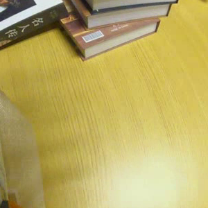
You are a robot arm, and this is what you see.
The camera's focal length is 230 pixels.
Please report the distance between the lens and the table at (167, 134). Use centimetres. 35.8 centimetres
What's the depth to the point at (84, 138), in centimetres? 34.5 centimetres
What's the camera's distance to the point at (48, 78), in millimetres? 376 millimetres
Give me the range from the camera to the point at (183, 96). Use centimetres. 38.4 centimetres
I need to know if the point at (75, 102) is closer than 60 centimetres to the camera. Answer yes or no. yes
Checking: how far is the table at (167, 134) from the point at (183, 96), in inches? 3.2 inches
